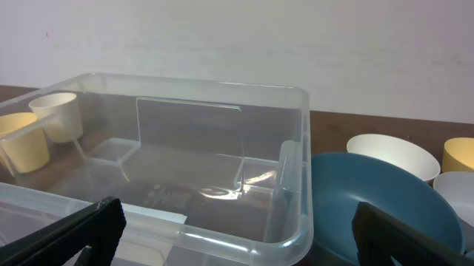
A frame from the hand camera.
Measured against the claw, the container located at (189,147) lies left.
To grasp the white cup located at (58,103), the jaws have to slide left.
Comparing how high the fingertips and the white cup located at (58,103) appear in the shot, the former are lower.
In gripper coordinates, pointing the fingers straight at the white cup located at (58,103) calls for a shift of 28.2 cm left and 4.5 cm down.
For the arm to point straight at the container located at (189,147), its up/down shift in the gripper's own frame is 13.5 cm down.
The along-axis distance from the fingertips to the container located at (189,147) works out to 31.1 cm.
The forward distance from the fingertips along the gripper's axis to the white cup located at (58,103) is 28.8 cm.
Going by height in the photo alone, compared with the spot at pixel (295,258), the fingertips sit higher.
